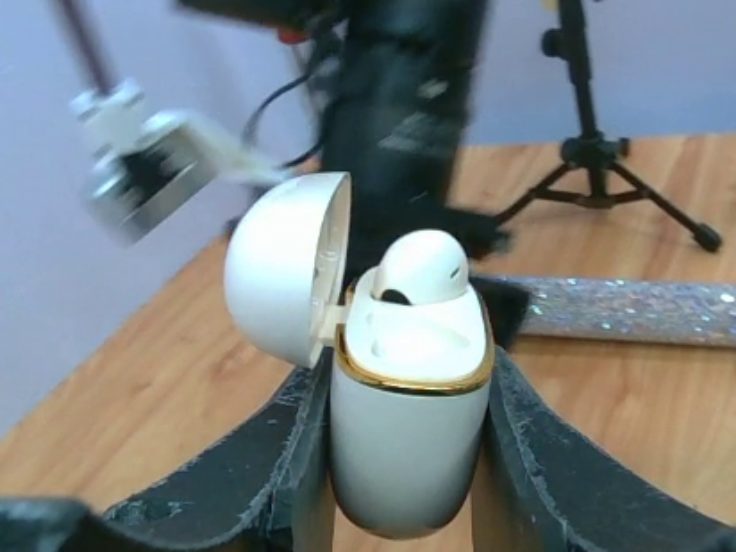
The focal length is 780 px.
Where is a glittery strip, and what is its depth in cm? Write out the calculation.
Location: (595, 309)
Endpoints: (622, 339), (624, 280)
Size in the image = √((624 - 622)² + (339 - 280)²) = 59 px
True size ≈ 3.7 cm
Distance = focal length · true size / size in the image = 780 · 3.7 / 59 = 48.9 cm
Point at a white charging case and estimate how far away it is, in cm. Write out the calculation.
Location: (411, 363)
Endpoints: (284, 182), (464, 497)
Size in the image = √((464 - 284)² + (497 - 182)²) = 363 px
True size ≈ 5.1 cm
Distance = focal length · true size / size in the image = 780 · 5.1 / 363 = 11.0 cm
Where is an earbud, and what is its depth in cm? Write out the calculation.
Location: (422, 267)
Endpoints: (377, 267), (467, 267)
Size in the image = 467 - 377 = 90 px
True size ≈ 1.5 cm
Distance = focal length · true size / size in the image = 780 · 1.5 / 90 = 13.0 cm
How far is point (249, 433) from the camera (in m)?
0.10
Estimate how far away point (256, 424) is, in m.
0.10
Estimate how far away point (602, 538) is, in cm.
6.5
